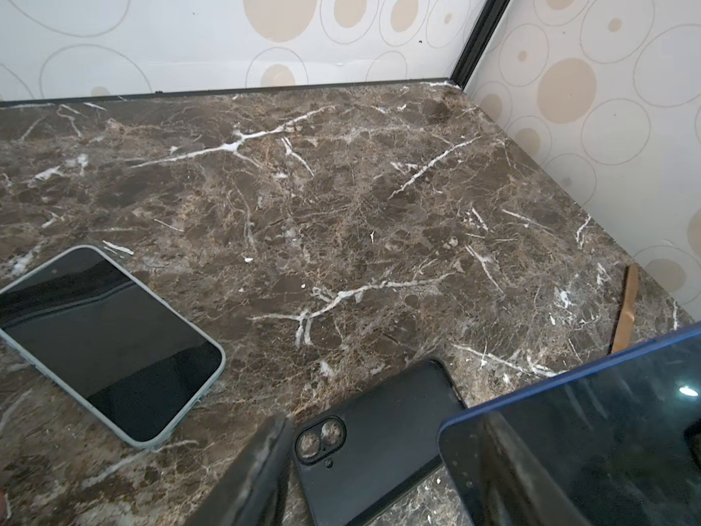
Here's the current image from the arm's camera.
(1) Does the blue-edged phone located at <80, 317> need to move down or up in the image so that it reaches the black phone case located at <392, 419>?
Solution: down
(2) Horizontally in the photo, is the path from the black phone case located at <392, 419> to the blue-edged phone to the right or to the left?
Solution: left
